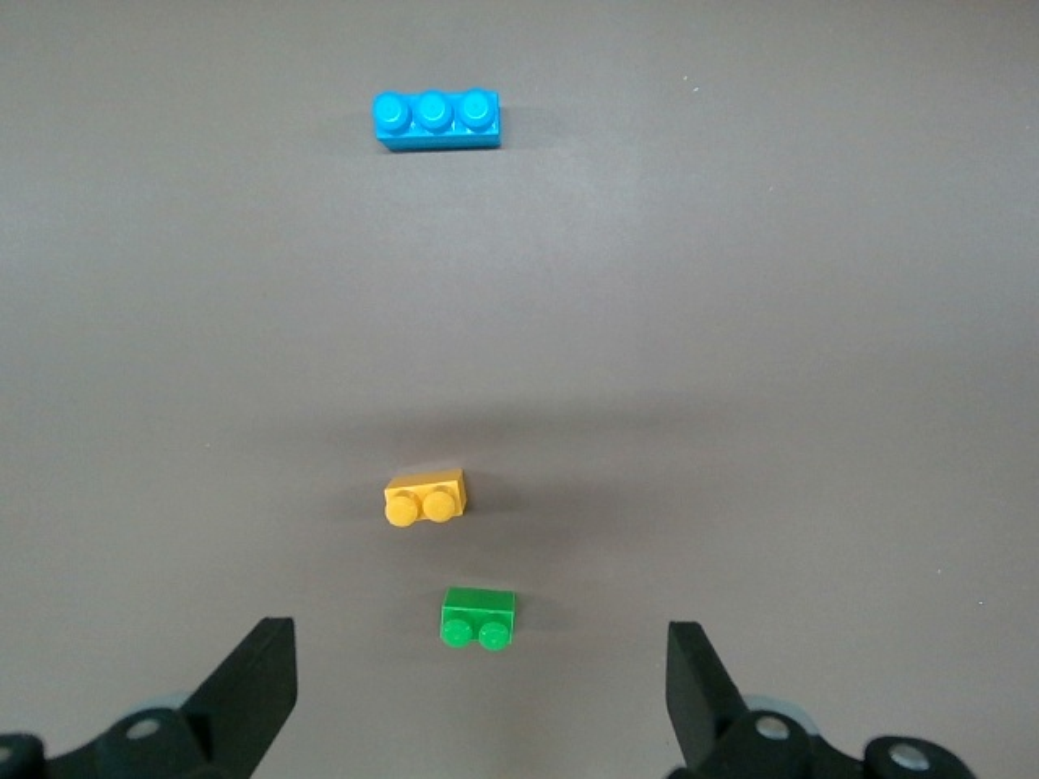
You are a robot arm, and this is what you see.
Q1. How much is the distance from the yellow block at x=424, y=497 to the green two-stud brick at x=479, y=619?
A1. The distance is about 117 millimetres.

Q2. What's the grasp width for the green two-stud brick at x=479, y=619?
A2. Probably around 44 millimetres.

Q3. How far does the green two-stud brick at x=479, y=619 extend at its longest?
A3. Around 63 millimetres, longest side.

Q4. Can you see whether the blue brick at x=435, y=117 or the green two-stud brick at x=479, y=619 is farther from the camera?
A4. the green two-stud brick

